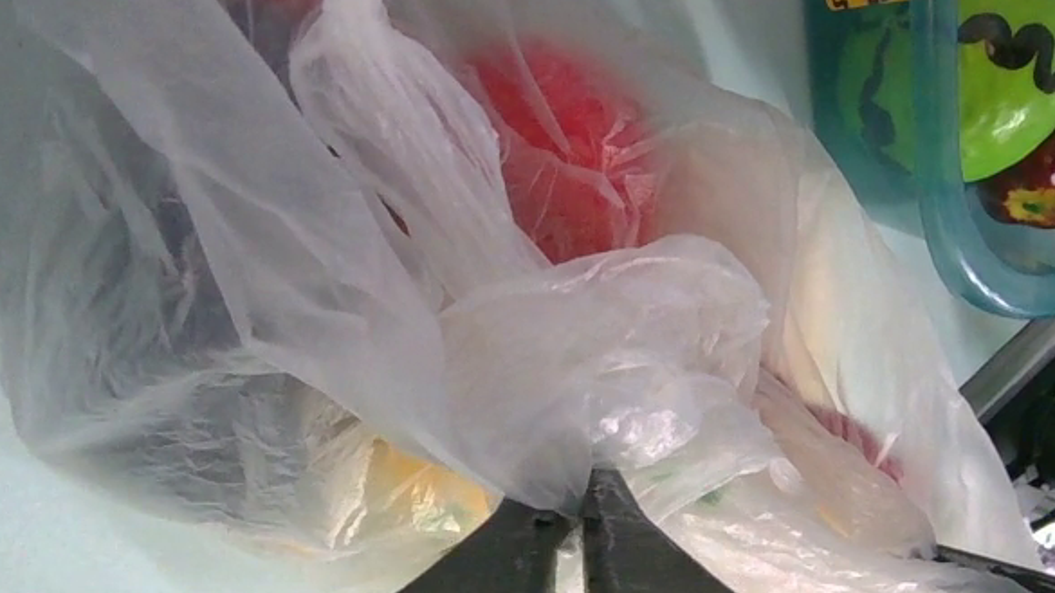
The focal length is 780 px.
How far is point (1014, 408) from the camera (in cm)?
42.5
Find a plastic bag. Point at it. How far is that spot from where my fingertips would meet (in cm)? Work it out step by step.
Where the fingertips would meet: at (572, 470), depth ≈ 14.9 cm
Plastic bag: at (302, 307), depth ≈ 13.9 cm
Forward = object depth - fingertip depth = 13.9 - 14.9 = -1.0 cm
Right of the fingertips ≈ -4.8 cm
Down from the fingertips ≈ -3.0 cm
Total distance = sqrt(forward^2 + right^2 + down^2) = sqrt((-1.0)^2 + (-4.8)^2 + (-3.0)^2) = 5.7 cm
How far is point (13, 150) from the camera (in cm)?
19.9
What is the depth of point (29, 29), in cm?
19.5
